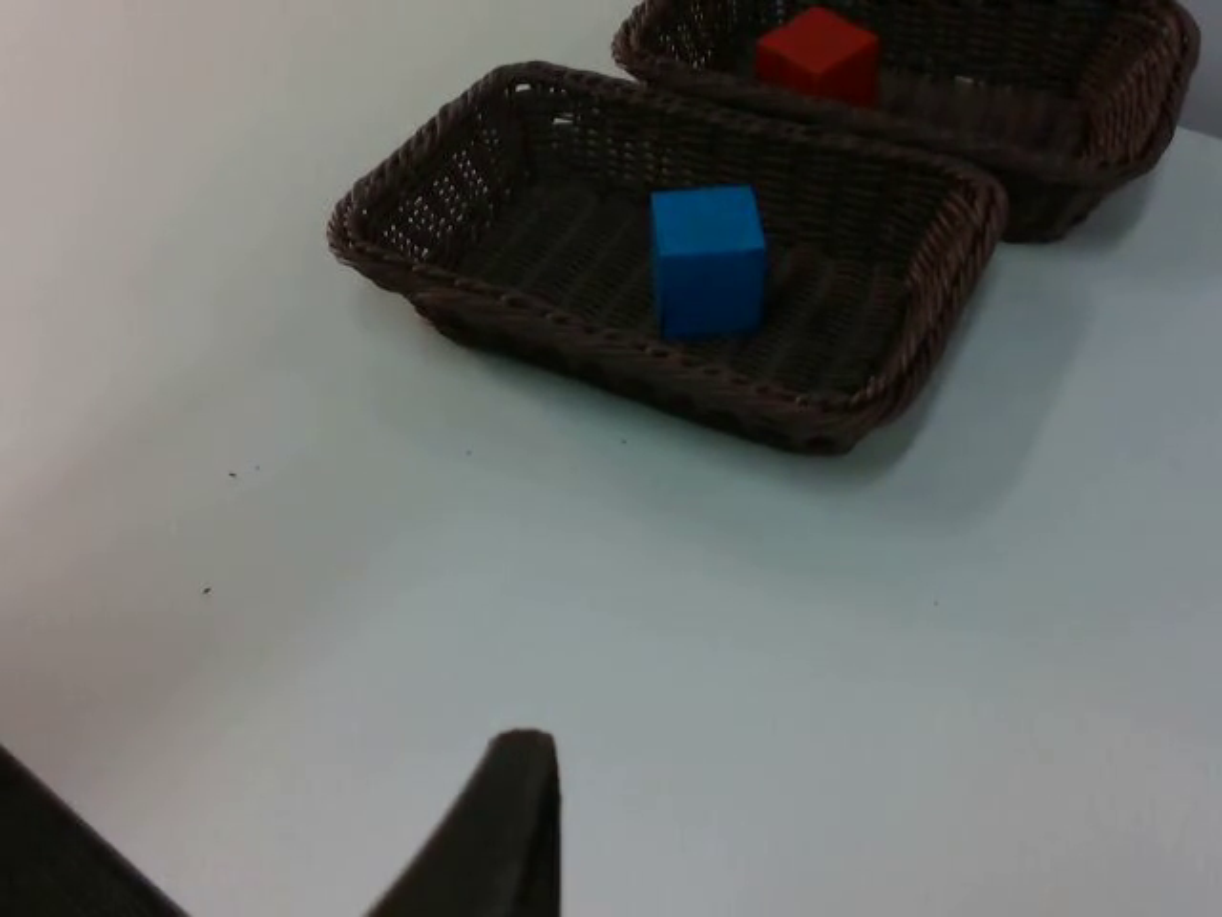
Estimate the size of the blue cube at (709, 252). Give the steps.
True span ≈ 7.0 cm
Edge pixels: (705, 187), (714, 334)
Span in the image = √((714 − 705)² + (334 − 187)²) = 147 px
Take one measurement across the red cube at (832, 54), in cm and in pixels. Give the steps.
True span ≈ 6.6 cm
Edge pixels: (759, 40), (877, 64)
Span in the image = √((877 − 759)² + (64 − 40)²) = 120 px
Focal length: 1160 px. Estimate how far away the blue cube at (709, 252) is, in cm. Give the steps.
Depth = focal length × true span / span in the image = 1160 × 7.0 / 147 = 55.2 cm
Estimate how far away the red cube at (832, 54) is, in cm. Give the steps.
Depth = focal length × true span / span in the image = 1160 × 6.6 / 120 = 63.8 cm
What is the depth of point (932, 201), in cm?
57.0
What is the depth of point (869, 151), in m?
0.58
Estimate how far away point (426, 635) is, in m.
0.47
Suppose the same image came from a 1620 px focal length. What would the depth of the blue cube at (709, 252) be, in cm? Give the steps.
Depth = focal length × true span / span in the image = 1620 × 7.0 / 147 = 77.1 cm
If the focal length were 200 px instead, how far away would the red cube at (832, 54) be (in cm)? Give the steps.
Depth = focal length × true span / span in the image = 200 × 6.6 / 120 = 11.0 cm
